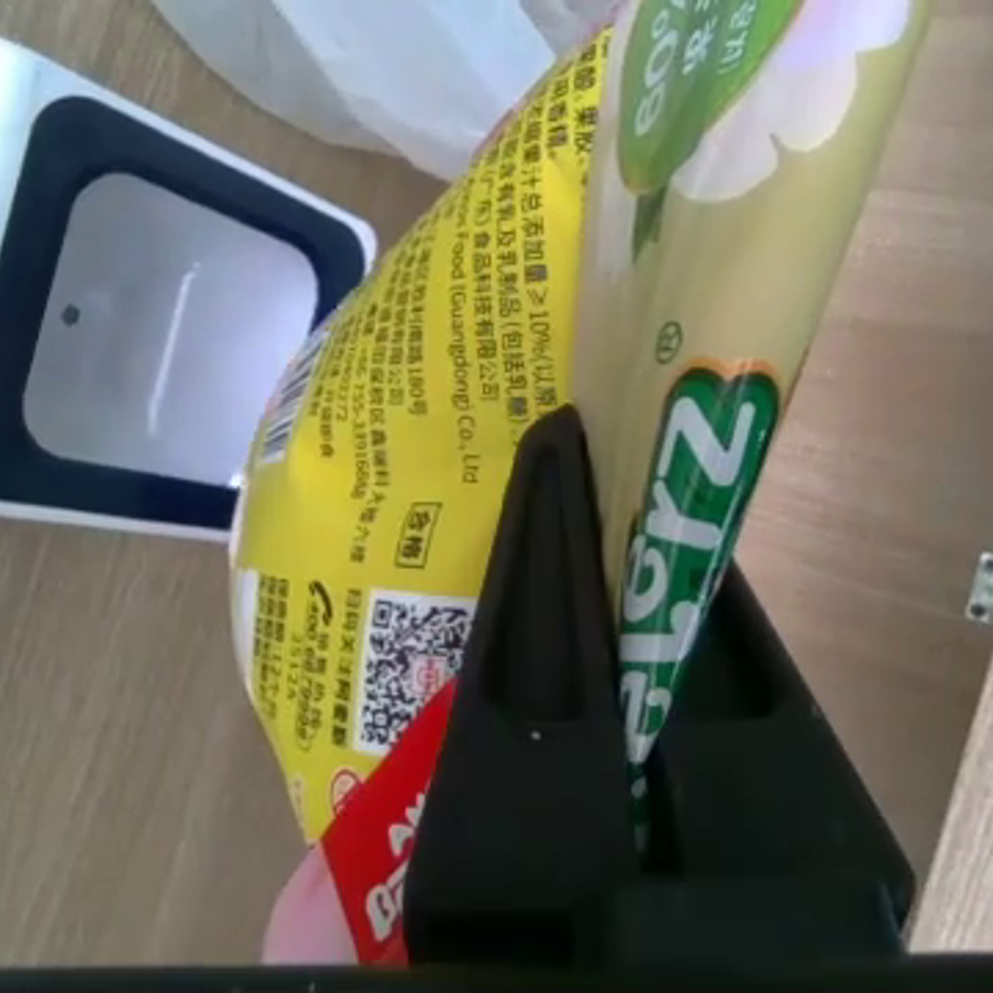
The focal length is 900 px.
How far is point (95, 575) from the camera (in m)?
0.274
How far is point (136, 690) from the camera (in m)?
0.298
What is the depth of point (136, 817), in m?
0.311
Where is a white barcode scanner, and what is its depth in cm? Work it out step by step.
Location: (45, 321)
Edge pixels: (7, 516), (118, 98)
Apparent size = √((118 − 7)² + (516 − 98)²) = 432 px
Physical size ≈ 8.9 cm
Distance = focal length × physical size ÷ apparent size = 900 × 8.9 ÷ 432 = 18.5 cm
